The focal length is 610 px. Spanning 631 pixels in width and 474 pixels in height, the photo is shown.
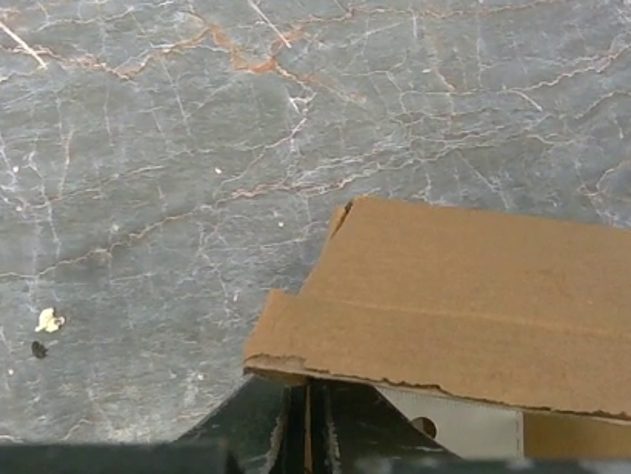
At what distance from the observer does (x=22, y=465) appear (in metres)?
0.033

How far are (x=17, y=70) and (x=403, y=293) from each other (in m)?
0.178

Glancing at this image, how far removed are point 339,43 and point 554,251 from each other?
124 mm

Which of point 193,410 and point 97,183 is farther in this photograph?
point 97,183

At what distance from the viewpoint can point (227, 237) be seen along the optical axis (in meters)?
0.202

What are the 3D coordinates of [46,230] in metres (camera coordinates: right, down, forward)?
(-0.089, -0.002, 0.200)

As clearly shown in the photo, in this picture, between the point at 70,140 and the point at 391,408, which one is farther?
the point at 70,140

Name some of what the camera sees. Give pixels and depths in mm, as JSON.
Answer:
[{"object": "paper box", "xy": [554, 300], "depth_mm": 113}]

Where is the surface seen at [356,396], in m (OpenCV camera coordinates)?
(0.007, 0.026, 0.098)

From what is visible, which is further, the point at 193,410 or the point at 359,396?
the point at 193,410

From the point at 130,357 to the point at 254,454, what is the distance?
0.410ft

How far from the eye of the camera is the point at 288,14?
0.768ft

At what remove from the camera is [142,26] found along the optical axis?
22.9cm

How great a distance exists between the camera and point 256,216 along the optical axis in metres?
0.206

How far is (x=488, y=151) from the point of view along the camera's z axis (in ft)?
0.719

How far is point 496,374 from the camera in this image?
86 millimetres

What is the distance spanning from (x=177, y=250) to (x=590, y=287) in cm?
12.8

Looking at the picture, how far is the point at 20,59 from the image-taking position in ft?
0.726
